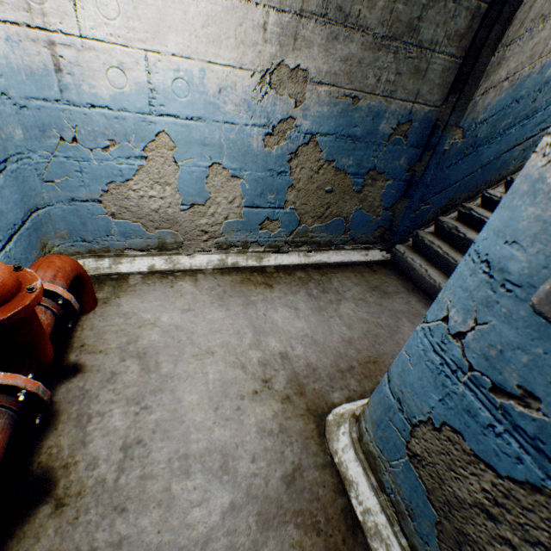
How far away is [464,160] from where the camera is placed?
289 centimetres

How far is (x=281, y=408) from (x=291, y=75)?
2.25 m

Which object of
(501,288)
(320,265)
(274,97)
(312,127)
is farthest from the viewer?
(320,265)

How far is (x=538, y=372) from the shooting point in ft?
2.22

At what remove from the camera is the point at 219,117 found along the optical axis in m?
1.98

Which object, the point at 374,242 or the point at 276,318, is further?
the point at 374,242

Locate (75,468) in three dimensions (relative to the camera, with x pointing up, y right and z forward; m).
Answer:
(-0.90, -0.93, 1.28)

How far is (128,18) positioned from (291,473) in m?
2.62

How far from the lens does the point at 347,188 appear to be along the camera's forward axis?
2668 mm

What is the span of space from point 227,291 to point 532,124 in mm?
3576

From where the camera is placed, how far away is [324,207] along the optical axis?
8.92 ft

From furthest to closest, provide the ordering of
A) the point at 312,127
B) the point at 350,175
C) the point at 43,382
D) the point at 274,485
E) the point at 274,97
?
the point at 350,175 → the point at 312,127 → the point at 274,97 → the point at 43,382 → the point at 274,485

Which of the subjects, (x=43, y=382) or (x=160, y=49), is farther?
(x=160, y=49)

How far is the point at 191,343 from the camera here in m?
1.94

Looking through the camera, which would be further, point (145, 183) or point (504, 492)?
point (145, 183)

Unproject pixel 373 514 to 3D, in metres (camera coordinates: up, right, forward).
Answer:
(-1.08, 0.44, 1.25)

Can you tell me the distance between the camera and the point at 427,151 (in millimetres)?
2637

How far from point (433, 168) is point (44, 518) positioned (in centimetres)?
368

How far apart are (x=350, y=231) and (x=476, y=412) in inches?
93.2

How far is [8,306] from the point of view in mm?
976

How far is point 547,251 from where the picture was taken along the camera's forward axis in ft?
2.12

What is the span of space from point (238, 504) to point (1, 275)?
135 centimetres

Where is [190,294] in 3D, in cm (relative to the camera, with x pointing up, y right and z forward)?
(-16, -72, 234)
